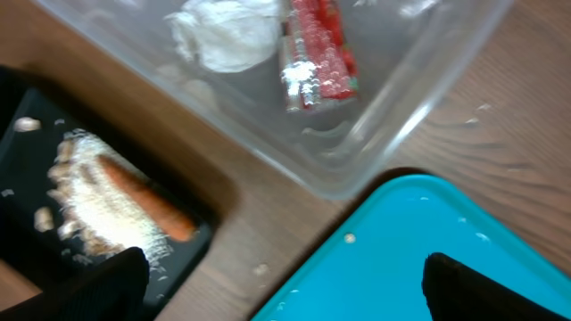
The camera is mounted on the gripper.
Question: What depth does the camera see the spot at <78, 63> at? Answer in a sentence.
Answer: I'd estimate 29.8 cm.

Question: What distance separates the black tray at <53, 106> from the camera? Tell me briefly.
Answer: Close to 30.3 cm.

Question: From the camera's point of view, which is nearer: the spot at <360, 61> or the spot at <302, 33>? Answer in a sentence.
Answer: That would be the spot at <302, 33>.

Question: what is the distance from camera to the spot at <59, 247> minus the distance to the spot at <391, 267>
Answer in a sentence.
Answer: The gap is 4.7 cm.

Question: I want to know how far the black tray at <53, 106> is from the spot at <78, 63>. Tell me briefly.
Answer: 5.3 cm

